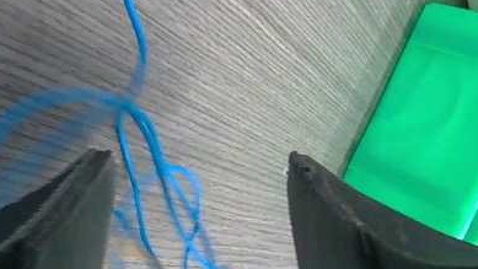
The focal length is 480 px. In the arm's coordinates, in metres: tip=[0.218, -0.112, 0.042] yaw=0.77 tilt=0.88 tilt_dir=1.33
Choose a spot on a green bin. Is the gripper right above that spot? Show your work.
Green bin: at (455, 128)
Where the gripper would land: (137, 131)
Gap right in the image ≈ 0.189 m
Gap up in the image ≈ -0.052 m
Image right, in the arm's axes = (cos(yaw), sin(yaw)) = (cos(0.77), sin(0.77)) = (0.718, 0.696)
Image up, in the arm's axes = (-sin(yaw), cos(yaw)) = (-0.696, 0.718)
Move = gap right × image right + gap up × image up = 0.189 × (0.718, 0.696) + (-0.052) × (-0.696, 0.718) = (0.172, 0.094) m
Goal = tip + move = (0.218, -0.112) + (0.172, 0.094) = (0.390, -0.018) m
Distance to move = √(0.172² + 0.094²) = 0.196 m
Lined up (within 0.02 m)? 0.196 ≥ 0.02, so no
